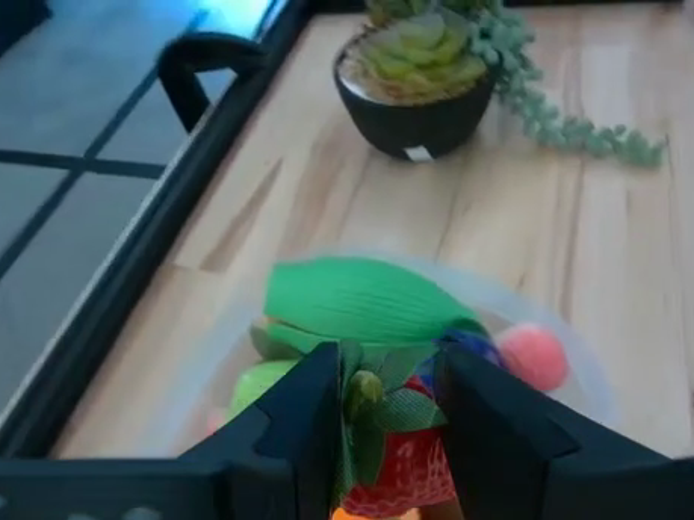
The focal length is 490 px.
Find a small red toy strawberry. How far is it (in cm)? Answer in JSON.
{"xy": [392, 475], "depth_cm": 9.8}
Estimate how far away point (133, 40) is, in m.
2.40
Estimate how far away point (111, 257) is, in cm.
31.8
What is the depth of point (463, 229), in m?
0.29
